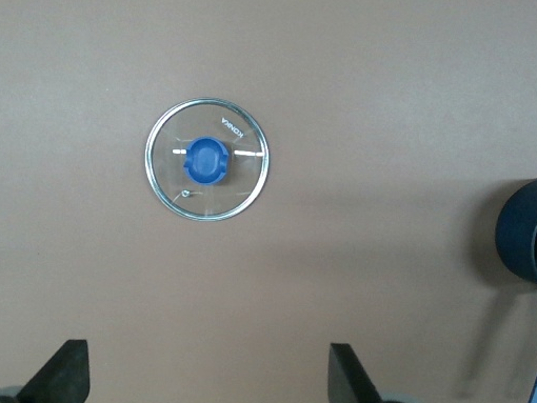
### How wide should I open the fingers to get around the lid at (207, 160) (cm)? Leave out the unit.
17.2

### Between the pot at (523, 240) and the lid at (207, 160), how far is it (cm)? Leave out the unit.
42.9

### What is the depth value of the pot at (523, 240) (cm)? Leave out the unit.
53.5

